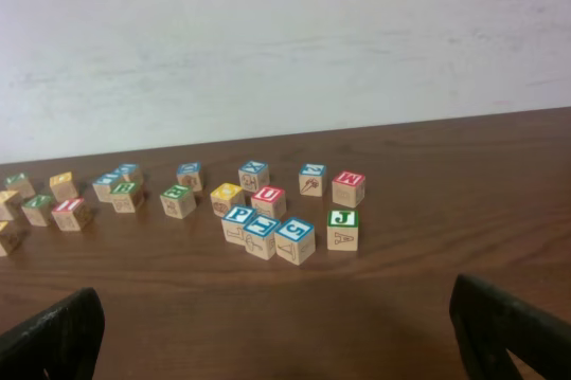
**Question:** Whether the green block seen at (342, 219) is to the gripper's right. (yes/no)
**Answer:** yes

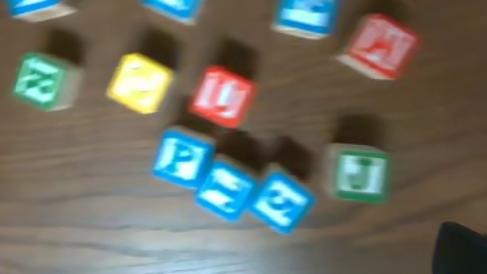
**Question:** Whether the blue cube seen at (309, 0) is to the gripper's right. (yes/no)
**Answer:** yes

